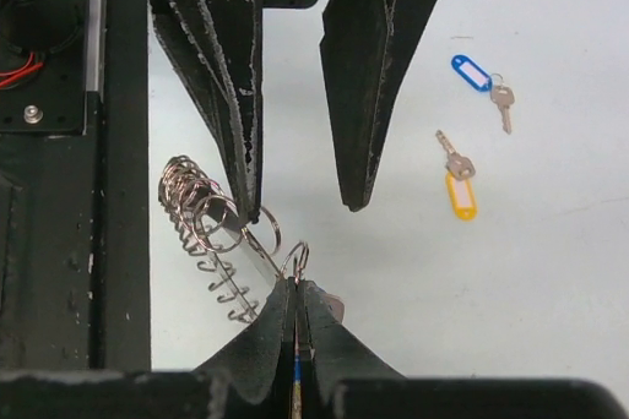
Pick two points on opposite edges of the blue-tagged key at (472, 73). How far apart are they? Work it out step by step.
True size ≈ 4.8 cm
Edges: (454, 57), (489, 88)
Size in the image = √((489 − 454)² + (88 − 57)²) = 47 px
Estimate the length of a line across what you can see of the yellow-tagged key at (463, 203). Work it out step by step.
True size ≈ 3.7 cm
Edges: (458, 181), (468, 220)
Size in the image = √((468 − 458)² + (220 − 181)²) = 40 px
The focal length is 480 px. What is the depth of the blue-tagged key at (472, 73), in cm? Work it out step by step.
Depth = focal length × true size ÷ size in the image = 480 × 4.8 ÷ 47 = 49.0 cm
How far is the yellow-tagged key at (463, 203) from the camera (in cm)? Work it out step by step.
Depth = focal length × true size ÷ size in the image = 480 × 3.7 ÷ 40 = 44.4 cm
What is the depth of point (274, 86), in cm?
43.7
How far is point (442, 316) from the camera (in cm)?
39.3
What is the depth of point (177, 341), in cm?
35.6
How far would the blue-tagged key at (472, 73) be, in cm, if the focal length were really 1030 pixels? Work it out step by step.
Depth = focal length × true size ÷ size in the image = 1030 × 4.8 ÷ 47 = 105.2 cm
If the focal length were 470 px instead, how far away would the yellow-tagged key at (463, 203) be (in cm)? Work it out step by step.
Depth = focal length × true size ÷ size in the image = 470 × 3.7 ÷ 40 = 43.5 cm
